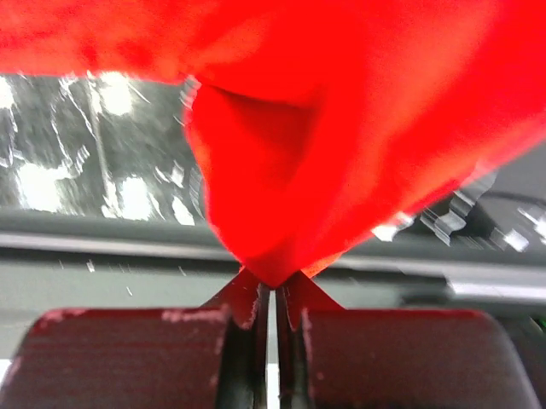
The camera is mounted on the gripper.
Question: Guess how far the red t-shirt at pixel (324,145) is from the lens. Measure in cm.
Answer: 12.2

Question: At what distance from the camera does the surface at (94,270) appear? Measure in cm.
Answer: 19.0

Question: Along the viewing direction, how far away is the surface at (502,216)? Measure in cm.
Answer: 17.8

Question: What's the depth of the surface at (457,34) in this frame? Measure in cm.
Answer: 10.6

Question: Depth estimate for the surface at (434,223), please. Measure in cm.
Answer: 17.9

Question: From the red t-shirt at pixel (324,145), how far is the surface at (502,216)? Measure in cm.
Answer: 12.1

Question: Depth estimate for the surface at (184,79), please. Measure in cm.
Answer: 11.9

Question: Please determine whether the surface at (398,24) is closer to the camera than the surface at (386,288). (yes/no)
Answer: Yes.

